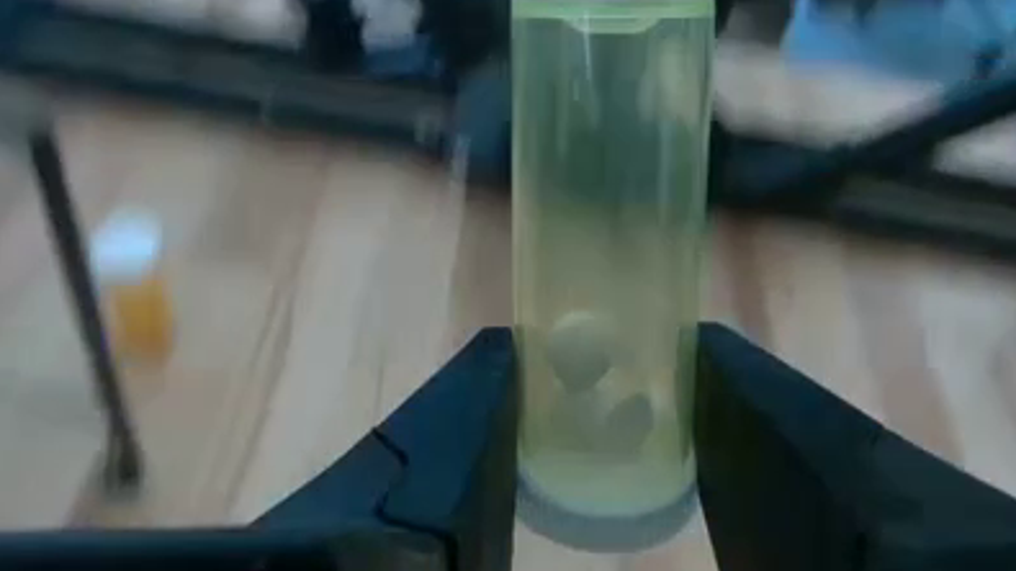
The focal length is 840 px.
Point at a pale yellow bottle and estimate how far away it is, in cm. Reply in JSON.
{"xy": [610, 50], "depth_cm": 8.6}
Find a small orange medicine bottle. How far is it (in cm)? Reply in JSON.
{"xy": [127, 240], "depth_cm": 33.8}
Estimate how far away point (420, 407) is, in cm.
8.0
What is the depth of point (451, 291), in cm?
42.6
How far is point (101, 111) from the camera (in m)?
0.475
